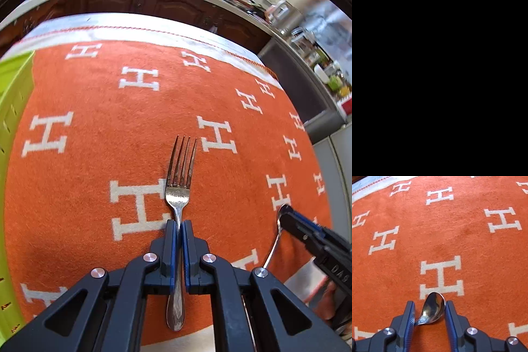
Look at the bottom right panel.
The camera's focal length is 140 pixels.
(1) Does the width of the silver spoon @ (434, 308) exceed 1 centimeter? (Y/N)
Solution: Y
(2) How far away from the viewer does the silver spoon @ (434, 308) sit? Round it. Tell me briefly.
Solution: The range from the camera to the silver spoon @ (434, 308) is 5 inches.
